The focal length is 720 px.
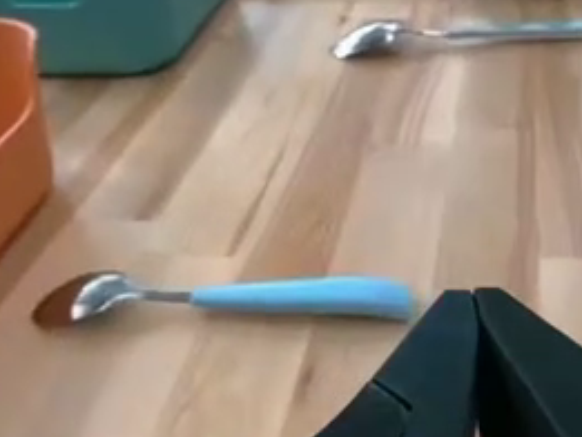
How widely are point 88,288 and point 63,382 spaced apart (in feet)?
0.149

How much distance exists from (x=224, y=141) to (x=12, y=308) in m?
0.140

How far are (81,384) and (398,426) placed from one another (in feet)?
0.777

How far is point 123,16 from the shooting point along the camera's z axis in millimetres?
462

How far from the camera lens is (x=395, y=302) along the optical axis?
0.277 metres

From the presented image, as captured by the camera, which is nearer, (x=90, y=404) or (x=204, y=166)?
(x=90, y=404)

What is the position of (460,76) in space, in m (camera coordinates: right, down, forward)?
(0.104, -0.087, 0.432)

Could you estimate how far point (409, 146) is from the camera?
0.379 metres

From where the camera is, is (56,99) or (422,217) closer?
(422,217)

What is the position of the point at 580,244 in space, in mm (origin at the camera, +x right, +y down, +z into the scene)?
(125, 11, 298)

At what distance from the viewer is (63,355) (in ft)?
0.969

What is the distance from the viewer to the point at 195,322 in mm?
298

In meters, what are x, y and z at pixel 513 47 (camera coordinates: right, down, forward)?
(0.146, -0.112, 0.454)

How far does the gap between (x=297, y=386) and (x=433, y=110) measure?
0.662 feet

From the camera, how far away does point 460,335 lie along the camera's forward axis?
3.33 inches

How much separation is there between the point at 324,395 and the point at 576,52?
0.301 meters

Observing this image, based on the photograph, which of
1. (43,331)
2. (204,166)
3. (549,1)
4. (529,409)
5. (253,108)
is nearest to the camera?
(529,409)

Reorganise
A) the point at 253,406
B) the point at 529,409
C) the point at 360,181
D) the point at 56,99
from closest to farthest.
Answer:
the point at 529,409, the point at 253,406, the point at 360,181, the point at 56,99

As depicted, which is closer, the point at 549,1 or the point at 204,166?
the point at 204,166

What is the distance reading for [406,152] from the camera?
37.4 cm

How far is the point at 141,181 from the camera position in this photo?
1.268 ft

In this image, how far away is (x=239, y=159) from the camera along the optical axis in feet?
1.286

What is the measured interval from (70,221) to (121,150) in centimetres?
6.4
